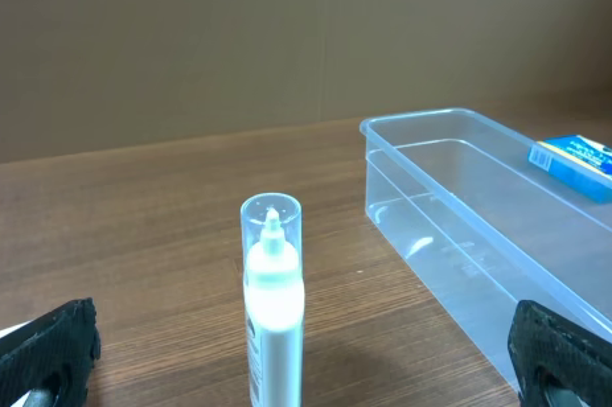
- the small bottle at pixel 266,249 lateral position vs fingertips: left by 0.016 m
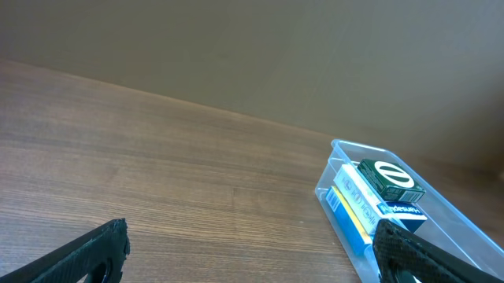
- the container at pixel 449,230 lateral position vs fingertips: right by 0.252 m
